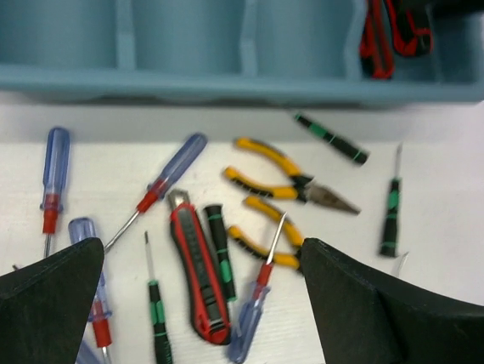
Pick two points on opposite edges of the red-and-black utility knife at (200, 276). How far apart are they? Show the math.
Real size ≈ 15.3 cm
Edge pixels: (182, 191), (215, 343)
Size in pixels = √((215 − 182)² + (343 − 191)²) = 156 px
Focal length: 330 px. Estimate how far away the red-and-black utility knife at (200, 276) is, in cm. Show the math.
Distance from the camera = focal length × real size / size in pixels = 330 × 15.3 / 156 = 32.4 cm
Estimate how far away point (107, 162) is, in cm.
33.6
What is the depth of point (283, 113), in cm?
38.8
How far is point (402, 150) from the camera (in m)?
0.417
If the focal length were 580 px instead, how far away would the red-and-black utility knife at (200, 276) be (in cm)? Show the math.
Distance from the camera = focal length × real size / size in pixels = 580 × 15.3 / 156 = 56.9 cm
